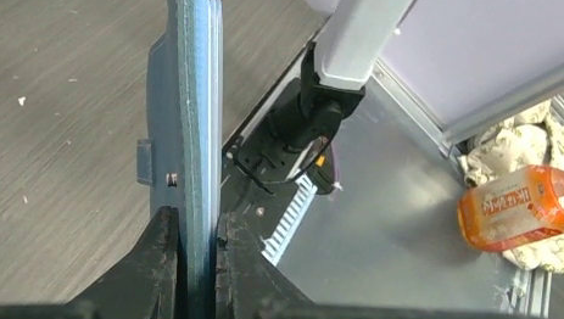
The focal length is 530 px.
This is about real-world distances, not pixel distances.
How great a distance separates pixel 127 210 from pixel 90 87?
146mm

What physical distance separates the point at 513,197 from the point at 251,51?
43.8 centimetres

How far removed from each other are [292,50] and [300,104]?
0.676ft

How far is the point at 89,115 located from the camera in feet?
1.79

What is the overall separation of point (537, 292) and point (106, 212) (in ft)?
2.51

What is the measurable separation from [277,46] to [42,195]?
1.438 feet

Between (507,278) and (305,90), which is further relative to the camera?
(507,278)

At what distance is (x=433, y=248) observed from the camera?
82.1cm

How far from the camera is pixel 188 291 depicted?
109 mm

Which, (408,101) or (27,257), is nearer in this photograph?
(27,257)

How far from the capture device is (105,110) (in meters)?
0.56

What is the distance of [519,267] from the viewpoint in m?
0.95

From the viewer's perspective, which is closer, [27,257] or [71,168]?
[27,257]

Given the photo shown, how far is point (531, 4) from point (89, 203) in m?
0.67

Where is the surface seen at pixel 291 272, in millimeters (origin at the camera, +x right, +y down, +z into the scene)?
(9, 133, 633)

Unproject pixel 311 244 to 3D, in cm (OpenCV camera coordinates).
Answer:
(3.3, 10.6, 67.2)

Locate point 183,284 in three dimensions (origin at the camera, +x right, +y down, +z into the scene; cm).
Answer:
(-2.1, 2.6, 11.0)

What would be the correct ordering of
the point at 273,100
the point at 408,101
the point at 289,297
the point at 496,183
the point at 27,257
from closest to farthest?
the point at 289,297 < the point at 27,257 < the point at 273,100 < the point at 496,183 < the point at 408,101

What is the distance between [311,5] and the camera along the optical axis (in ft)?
3.02

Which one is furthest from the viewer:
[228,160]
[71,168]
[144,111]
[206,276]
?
[228,160]

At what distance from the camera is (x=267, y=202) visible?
65.2 cm

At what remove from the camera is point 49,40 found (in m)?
0.55

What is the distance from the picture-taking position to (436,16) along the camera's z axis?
861mm
